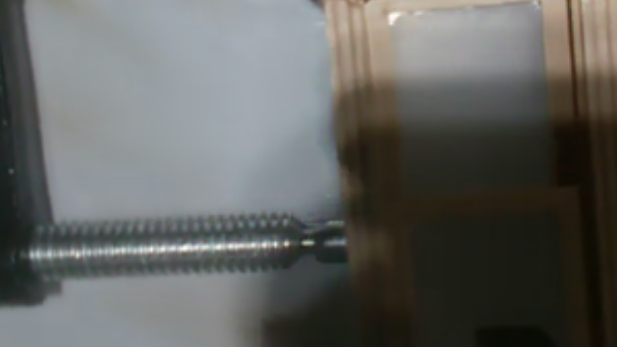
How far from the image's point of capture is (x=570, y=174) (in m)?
0.242

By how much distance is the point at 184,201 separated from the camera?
269 millimetres

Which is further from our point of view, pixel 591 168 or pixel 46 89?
pixel 46 89

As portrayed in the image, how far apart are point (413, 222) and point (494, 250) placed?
0.078ft

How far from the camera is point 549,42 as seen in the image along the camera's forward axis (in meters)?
0.237

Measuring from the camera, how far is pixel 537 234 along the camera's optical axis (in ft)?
0.806

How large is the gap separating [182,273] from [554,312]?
0.334 feet

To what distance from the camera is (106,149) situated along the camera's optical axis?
0.267 m

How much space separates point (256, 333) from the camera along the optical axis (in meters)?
0.277

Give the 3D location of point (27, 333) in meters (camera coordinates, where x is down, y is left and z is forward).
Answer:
(0.047, 0.082, 0.280)

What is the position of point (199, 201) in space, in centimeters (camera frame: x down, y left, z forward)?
(0.8, 3.1, 26.9)

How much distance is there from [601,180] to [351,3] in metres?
0.078

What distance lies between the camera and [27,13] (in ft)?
0.856

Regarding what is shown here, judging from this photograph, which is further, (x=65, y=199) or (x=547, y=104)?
(x=65, y=199)

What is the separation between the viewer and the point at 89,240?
0.257 meters

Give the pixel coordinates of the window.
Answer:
(611, 89)

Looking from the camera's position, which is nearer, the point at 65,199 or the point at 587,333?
the point at 587,333

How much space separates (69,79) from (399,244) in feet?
0.339
